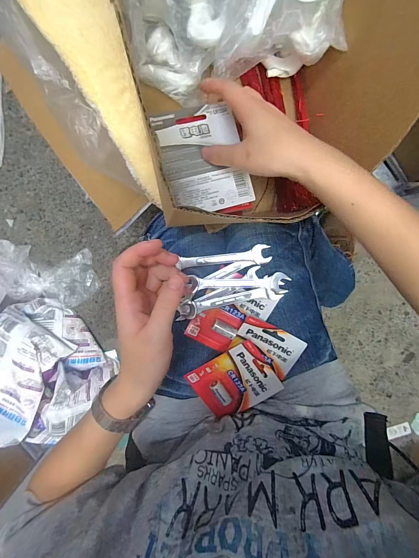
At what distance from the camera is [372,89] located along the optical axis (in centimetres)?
26.8

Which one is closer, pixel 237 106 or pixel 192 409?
pixel 237 106

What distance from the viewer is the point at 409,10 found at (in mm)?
227

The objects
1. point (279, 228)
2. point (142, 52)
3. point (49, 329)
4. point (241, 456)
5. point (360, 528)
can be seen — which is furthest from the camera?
point (49, 329)

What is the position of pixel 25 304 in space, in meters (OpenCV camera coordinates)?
(-0.527, 0.074, 0.826)

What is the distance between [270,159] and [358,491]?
0.954 feet

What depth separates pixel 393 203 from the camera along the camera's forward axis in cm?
22.5

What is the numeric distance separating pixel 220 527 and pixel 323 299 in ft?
1.514

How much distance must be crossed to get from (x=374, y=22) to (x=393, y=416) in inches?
38.12

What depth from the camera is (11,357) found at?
2.412 feet

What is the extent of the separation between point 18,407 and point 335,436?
2.445ft

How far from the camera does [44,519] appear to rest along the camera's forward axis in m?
0.263

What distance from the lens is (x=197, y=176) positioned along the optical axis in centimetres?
30.6

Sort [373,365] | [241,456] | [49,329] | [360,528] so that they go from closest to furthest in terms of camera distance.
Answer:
[360,528], [241,456], [49,329], [373,365]

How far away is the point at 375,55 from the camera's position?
0.260m

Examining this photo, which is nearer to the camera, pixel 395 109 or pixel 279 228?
pixel 395 109

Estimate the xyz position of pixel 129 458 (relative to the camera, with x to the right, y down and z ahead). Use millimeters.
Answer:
(-131, 292, 474)

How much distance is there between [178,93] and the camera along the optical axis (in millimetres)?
322

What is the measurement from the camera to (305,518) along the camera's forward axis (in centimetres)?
25.4

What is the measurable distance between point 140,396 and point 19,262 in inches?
29.56

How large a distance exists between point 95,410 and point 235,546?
159 millimetres

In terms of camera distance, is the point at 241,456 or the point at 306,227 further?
the point at 306,227

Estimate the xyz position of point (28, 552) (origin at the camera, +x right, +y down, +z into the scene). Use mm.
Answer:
(-151, 227, 242)
